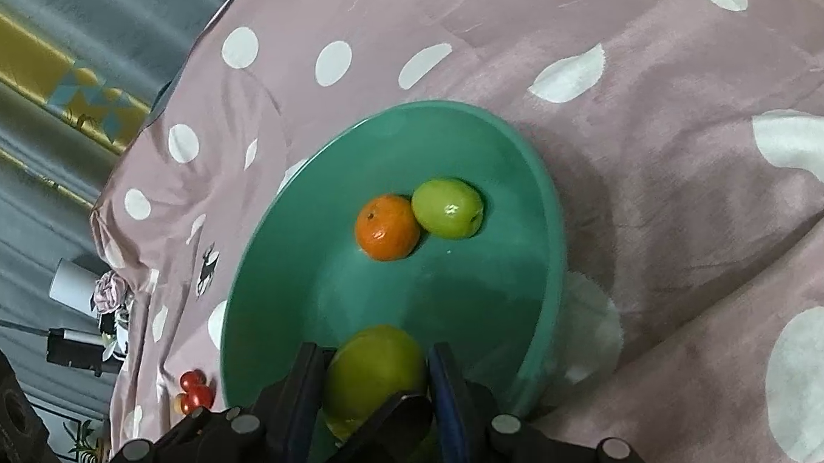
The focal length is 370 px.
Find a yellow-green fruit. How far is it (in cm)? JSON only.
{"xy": [373, 380], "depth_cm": 10.6}
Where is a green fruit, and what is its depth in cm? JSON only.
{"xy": [447, 206], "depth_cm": 20.9}
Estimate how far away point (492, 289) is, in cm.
19.8
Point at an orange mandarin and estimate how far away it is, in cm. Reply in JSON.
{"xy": [386, 226], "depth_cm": 23.1}
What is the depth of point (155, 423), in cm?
44.2
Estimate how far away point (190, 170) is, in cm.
60.2
